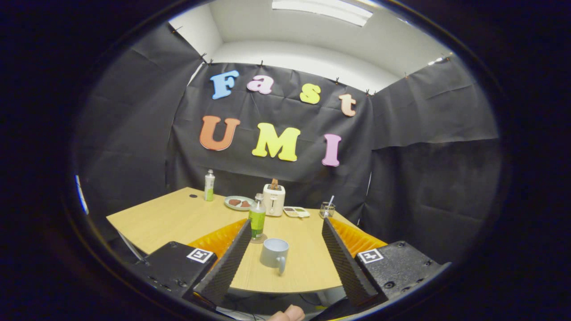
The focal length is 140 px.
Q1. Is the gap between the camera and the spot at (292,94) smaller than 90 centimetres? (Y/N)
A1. N.

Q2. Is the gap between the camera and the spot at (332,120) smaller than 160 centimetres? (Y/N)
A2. Y.

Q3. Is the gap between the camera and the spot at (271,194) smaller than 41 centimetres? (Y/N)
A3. N.

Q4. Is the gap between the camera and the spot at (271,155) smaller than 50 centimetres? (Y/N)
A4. N.

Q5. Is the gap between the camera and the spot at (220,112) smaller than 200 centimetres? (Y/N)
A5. Y.

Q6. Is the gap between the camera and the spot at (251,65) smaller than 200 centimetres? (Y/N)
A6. Y.

